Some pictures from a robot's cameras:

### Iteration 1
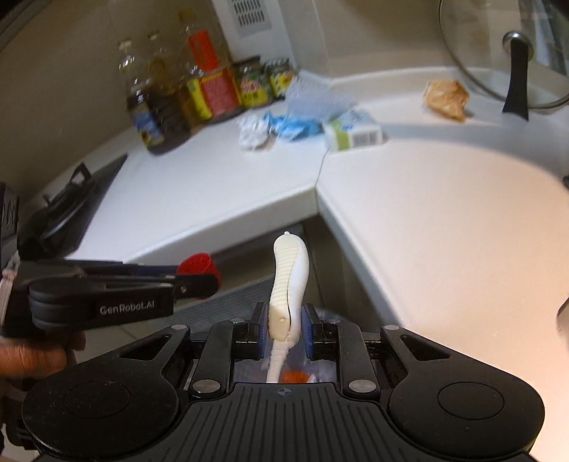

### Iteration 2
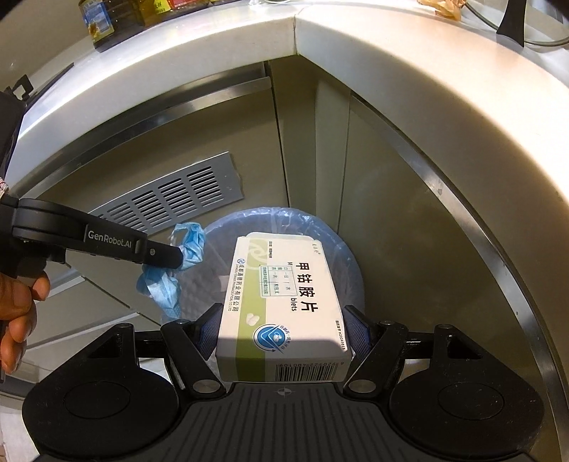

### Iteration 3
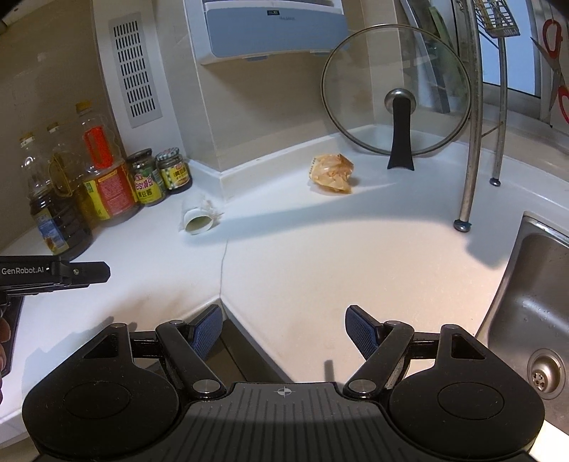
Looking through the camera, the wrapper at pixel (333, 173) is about 0.449 m away.
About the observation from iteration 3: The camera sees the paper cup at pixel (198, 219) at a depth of 0.428 m.
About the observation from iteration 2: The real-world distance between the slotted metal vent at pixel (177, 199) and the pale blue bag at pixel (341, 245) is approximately 0.209 m.
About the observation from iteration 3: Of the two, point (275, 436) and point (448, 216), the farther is point (448, 216).
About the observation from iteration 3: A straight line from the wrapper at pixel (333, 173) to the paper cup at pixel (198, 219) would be 0.244 m long.
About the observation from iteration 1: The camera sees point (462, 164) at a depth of 0.254 m.
